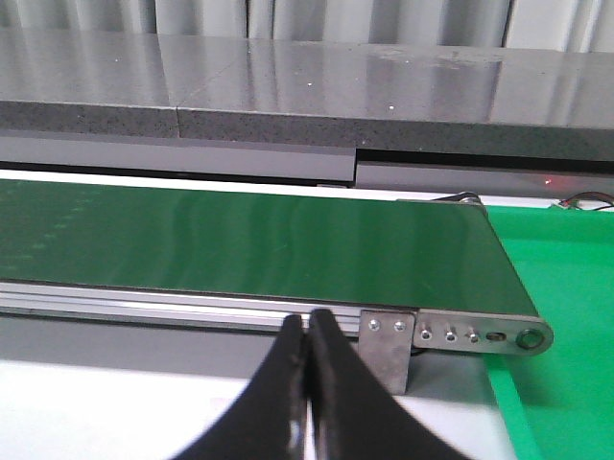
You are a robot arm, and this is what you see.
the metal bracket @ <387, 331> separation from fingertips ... 18.3 centimetres
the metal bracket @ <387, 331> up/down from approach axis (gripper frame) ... down 9.5 centimetres
